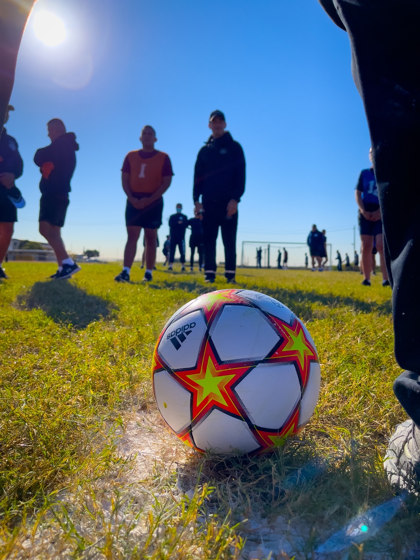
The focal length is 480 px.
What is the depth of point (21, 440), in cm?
63.1
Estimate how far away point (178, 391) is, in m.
0.624
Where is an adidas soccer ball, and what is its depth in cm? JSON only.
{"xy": [236, 373], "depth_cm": 61.1}
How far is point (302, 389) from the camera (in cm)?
62.4
